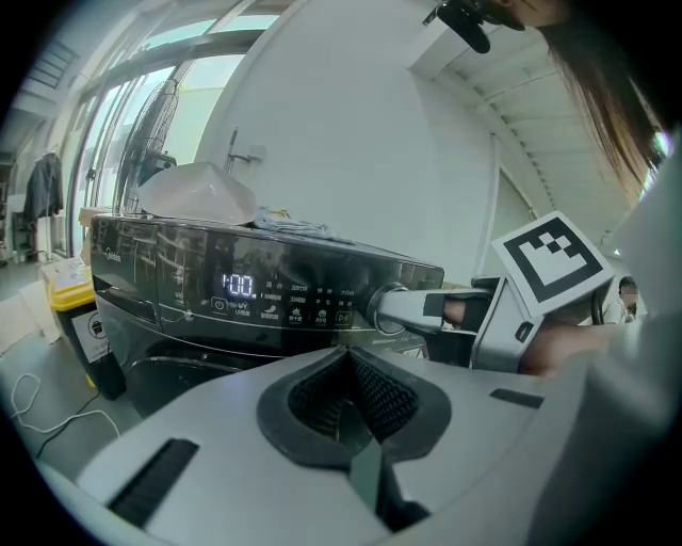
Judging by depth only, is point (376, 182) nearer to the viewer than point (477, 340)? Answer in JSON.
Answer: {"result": false}
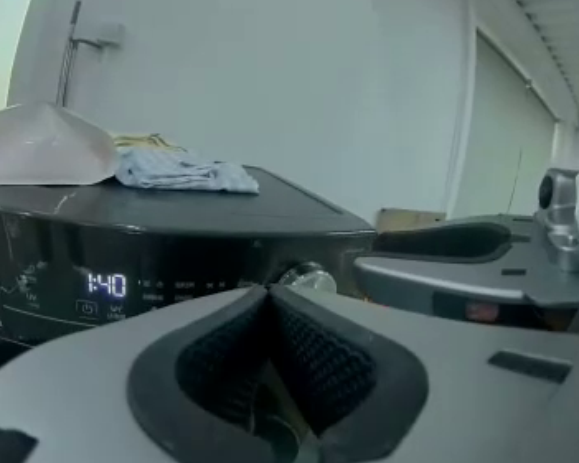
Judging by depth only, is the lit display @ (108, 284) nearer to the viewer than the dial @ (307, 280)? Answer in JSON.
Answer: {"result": true}
